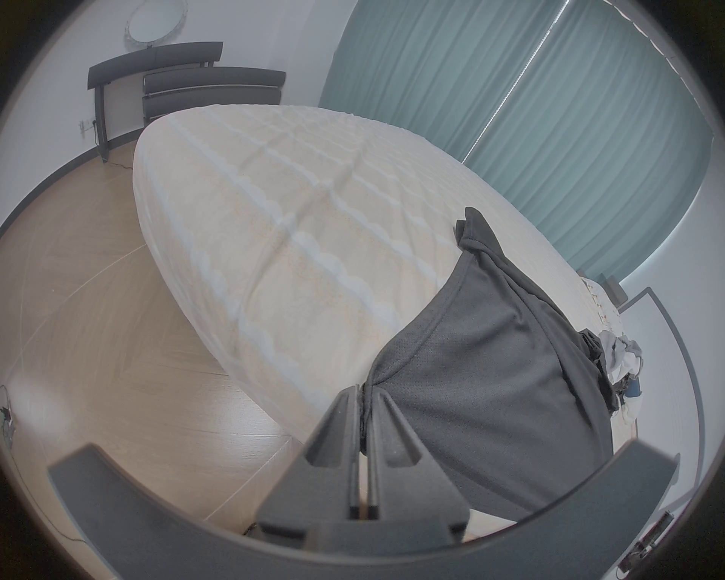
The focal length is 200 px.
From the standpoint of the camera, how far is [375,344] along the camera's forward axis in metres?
0.125

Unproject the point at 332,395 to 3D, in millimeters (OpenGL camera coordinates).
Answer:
(-17, -62, -108)

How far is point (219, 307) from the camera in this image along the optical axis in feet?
0.412

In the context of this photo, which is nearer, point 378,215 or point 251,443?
point 378,215

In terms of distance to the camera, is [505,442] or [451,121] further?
[451,121]

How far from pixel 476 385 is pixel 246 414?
0.485 metres

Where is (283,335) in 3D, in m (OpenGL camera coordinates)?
(-0.048, -0.028, -0.114)

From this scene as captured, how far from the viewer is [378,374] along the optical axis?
105mm

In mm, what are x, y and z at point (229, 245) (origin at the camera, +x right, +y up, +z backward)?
(-98, 34, -128)

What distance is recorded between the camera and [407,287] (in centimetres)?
16.3

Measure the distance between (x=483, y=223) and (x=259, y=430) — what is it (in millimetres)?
603

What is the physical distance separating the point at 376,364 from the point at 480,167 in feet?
5.773

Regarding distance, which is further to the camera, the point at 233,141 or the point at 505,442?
the point at 233,141

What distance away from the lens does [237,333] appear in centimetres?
12.1

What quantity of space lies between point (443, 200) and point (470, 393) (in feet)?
1.127

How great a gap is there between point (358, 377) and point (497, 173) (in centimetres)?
176.8

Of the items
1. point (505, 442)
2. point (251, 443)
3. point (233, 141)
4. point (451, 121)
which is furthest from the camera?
point (451, 121)

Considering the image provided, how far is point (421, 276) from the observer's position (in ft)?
0.586

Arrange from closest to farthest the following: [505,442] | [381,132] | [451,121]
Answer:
[505,442] → [381,132] → [451,121]

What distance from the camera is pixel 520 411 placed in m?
0.123

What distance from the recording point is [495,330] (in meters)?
0.164

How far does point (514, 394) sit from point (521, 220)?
0.959 m

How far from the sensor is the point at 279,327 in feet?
0.378
